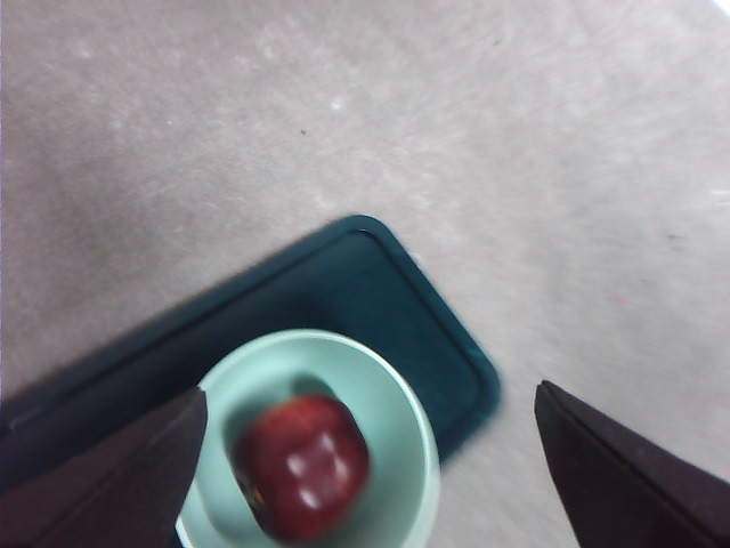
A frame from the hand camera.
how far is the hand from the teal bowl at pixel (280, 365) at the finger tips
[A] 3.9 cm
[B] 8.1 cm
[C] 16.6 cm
C
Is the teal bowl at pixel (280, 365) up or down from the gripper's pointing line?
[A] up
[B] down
B
